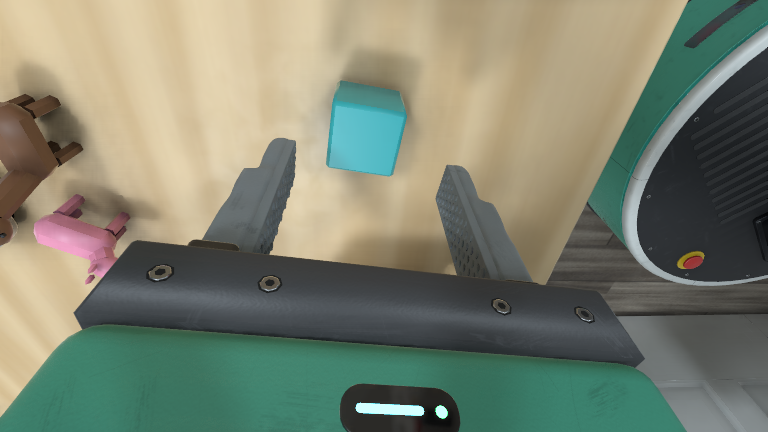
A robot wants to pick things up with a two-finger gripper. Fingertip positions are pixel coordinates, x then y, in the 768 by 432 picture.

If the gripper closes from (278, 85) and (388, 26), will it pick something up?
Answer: No

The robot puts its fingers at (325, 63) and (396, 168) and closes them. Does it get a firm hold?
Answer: Yes

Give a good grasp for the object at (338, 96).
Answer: [[314, 112], [414, 129]]

